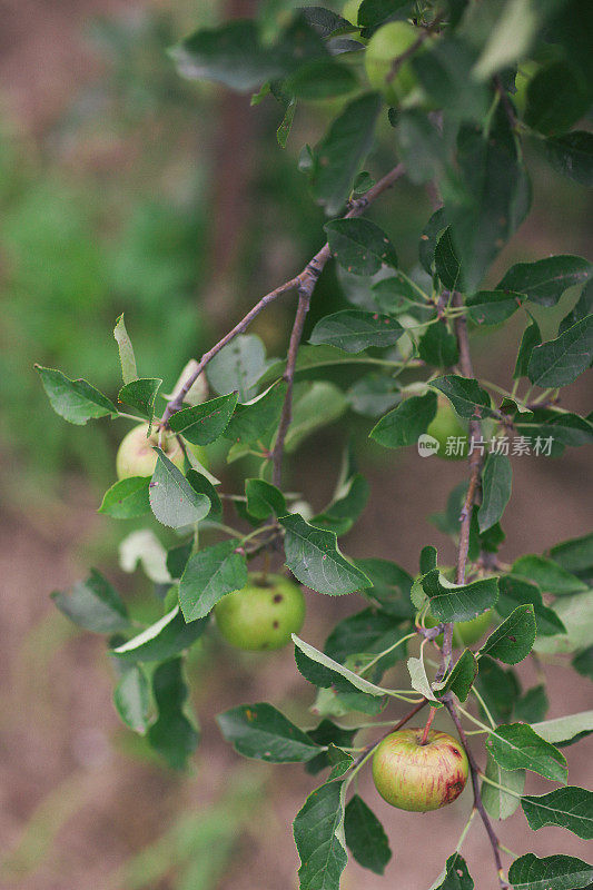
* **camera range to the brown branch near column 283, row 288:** 66.3 cm
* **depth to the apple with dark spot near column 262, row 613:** 74.0 cm
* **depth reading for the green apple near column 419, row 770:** 61.8 cm
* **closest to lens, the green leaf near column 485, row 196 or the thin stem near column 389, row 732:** the green leaf
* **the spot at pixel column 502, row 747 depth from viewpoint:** 62.6 cm
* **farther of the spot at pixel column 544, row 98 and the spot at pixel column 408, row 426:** the spot at pixel column 408, row 426
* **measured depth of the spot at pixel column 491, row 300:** 68.4 cm
